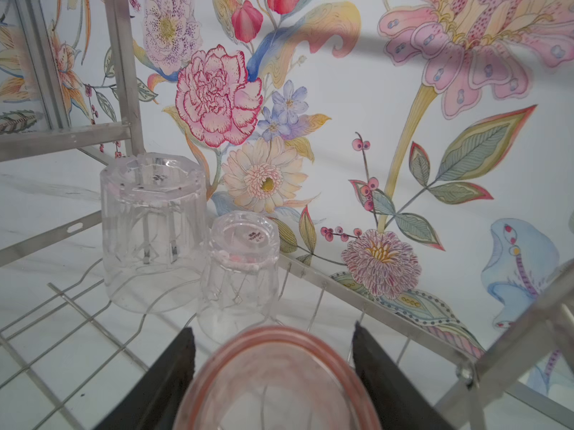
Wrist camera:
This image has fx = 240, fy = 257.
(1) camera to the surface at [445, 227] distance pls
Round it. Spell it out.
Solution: Twenty-eight centimetres.
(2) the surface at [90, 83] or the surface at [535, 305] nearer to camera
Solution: The surface at [535, 305].
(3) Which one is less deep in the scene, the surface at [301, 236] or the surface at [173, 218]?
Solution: The surface at [173, 218].
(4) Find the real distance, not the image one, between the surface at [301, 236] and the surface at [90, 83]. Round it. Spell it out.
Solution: Fifty-one centimetres.
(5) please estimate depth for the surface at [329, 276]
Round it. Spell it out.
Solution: Thirty-five centimetres.
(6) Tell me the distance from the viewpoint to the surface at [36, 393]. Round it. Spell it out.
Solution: Seventeen centimetres.
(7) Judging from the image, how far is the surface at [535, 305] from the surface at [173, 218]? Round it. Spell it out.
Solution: Twenty-one centimetres.
